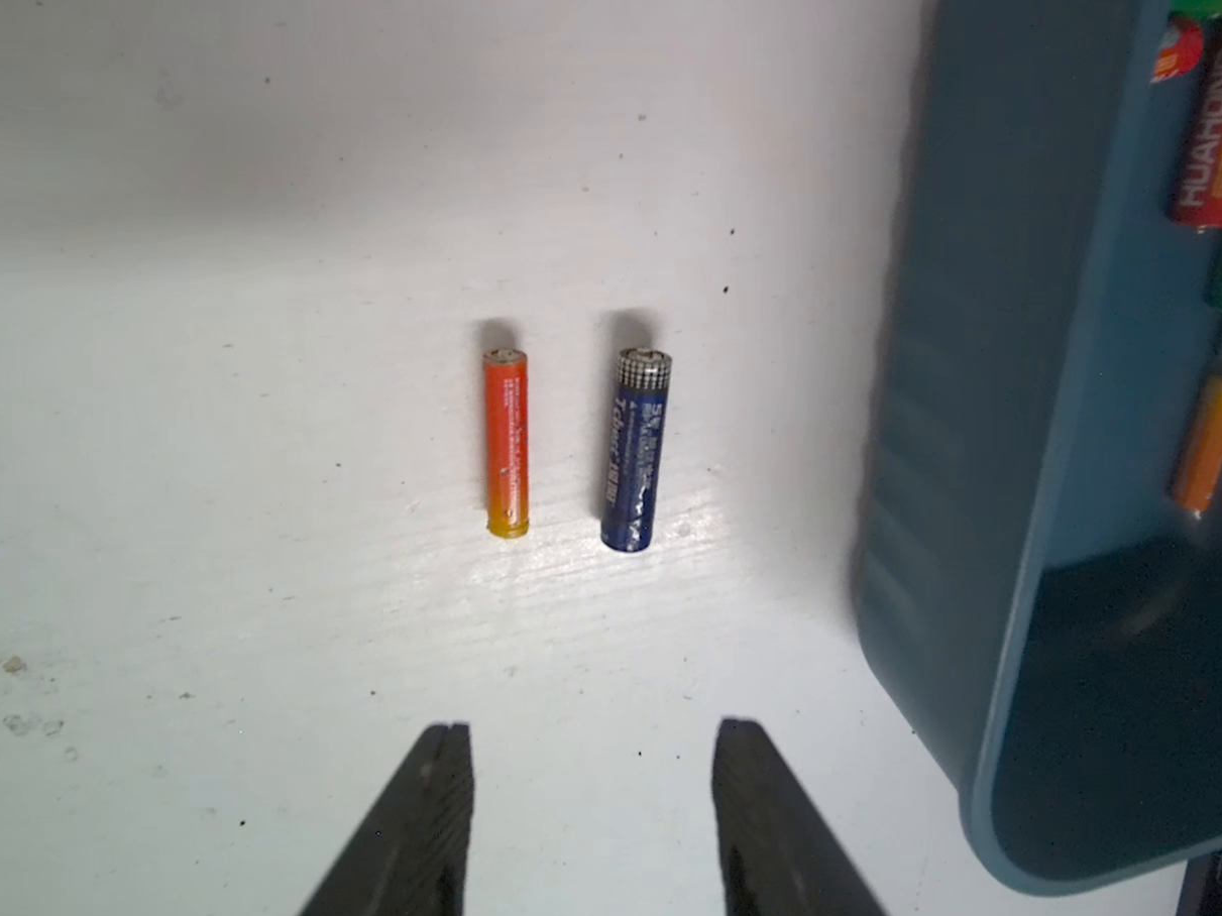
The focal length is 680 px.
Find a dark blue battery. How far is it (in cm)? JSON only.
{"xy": [635, 452], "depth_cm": 16.3}
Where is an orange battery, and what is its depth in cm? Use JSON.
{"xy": [508, 443], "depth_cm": 15.8}
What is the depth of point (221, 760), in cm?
17.2
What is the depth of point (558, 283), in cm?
15.9
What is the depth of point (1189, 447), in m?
0.226
